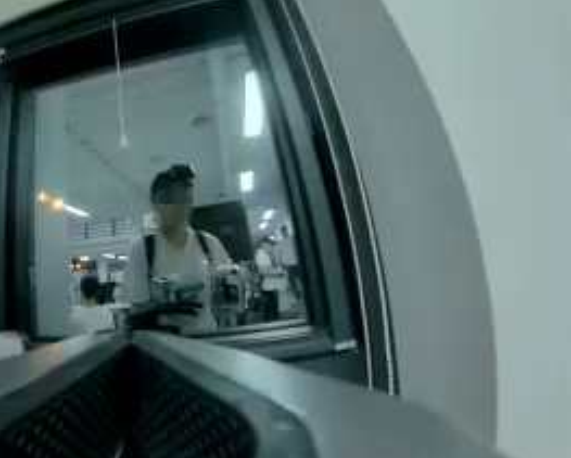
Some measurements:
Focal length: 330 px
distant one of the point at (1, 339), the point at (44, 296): the point at (44, 296)
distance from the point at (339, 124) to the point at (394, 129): 15.7 cm
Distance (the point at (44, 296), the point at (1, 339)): 74.0 cm
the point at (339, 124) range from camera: 55.9 cm
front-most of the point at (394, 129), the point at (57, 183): the point at (394, 129)
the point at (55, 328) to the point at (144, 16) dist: 80.9 cm
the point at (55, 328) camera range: 68.3 cm
